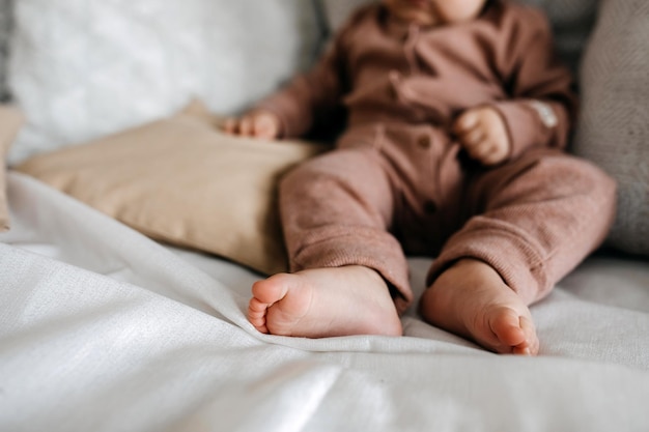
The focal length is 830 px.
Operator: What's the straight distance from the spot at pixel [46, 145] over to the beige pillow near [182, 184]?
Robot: About 20.6 cm.
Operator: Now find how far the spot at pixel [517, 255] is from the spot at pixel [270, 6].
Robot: About 49.5 cm.
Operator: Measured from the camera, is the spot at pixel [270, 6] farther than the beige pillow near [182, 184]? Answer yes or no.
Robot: Yes.
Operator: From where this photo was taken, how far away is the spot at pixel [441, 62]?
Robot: About 89.0 cm.
